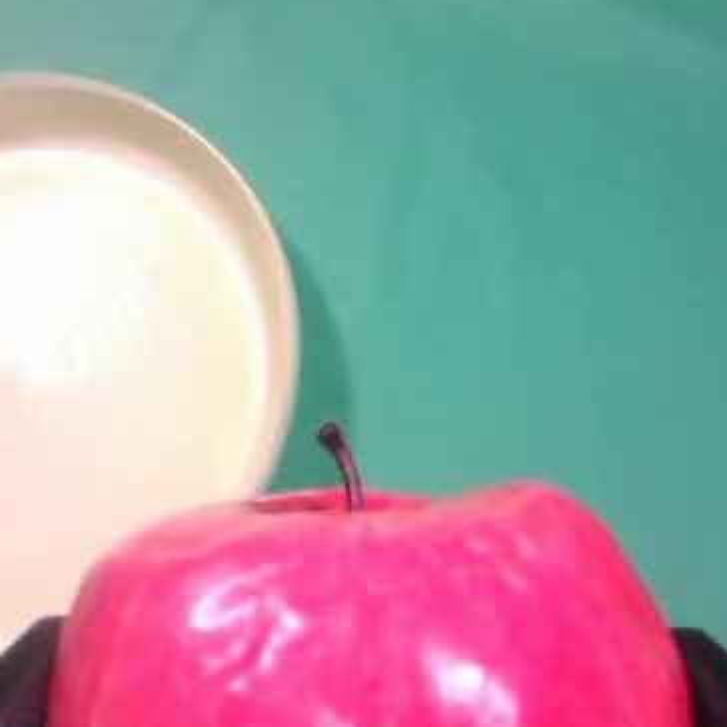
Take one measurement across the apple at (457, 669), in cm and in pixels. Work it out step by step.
True size ≈ 6.4 cm
Endpoints: (56, 669), (684, 669)
Size in the image = 684 - 56 = 628 px
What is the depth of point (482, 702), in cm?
8.0
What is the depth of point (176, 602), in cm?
8.7
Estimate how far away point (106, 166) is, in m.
0.317
